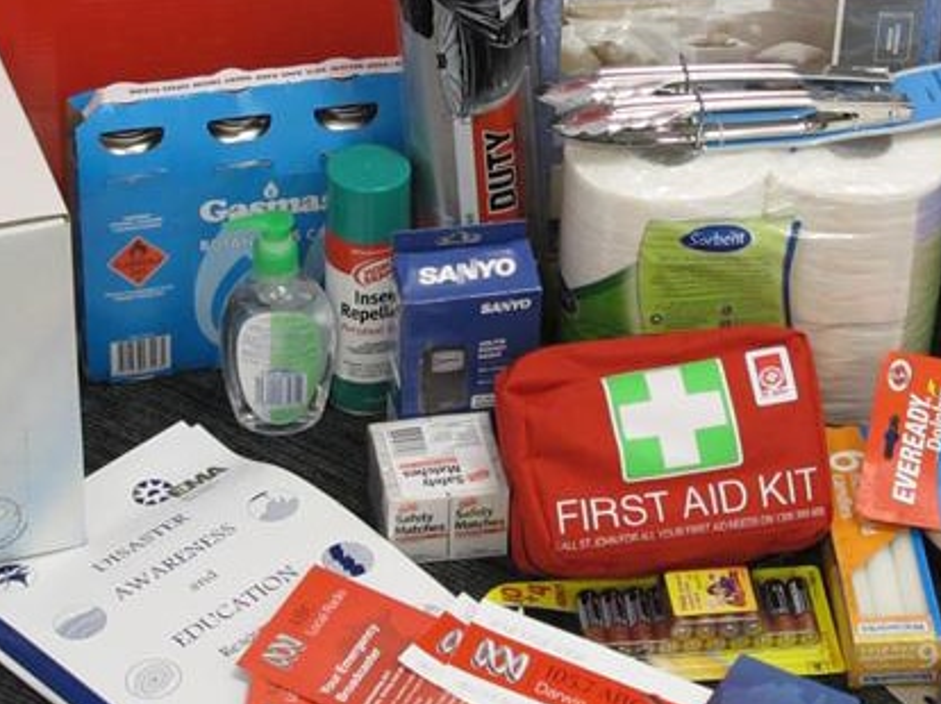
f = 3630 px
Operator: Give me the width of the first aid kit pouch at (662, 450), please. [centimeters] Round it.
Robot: Roughly 17 centimeters.
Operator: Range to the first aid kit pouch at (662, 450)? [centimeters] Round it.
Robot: Maybe 195 centimeters.
